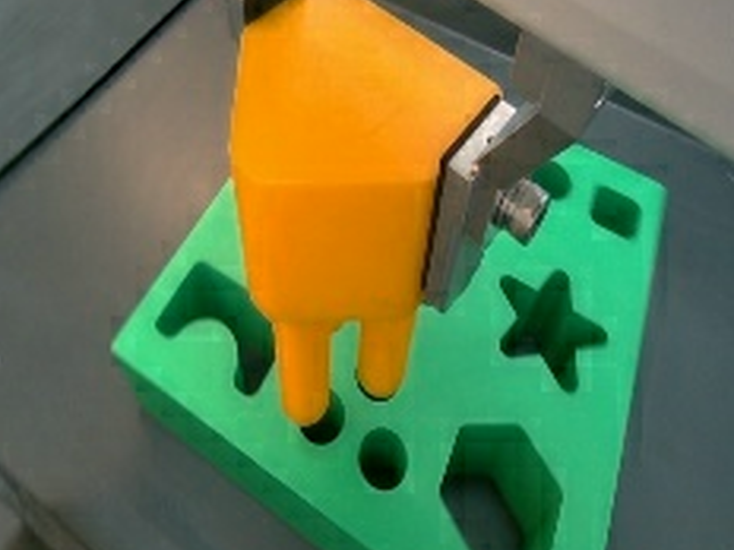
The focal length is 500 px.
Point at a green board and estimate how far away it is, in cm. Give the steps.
Pixel: (479, 501)
Endpoints: (114, 346), (623, 434)
Size in pixels = √((623 − 114)² + (434 − 346)²) = 517 px
Physical size ≈ 24.5 cm
Distance from the camera = focal length × physical size / size in pixels = 500 × 24.5 / 517 = 23.7 cm
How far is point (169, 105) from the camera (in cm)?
39.9
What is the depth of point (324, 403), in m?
0.175
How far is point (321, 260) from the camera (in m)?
0.121
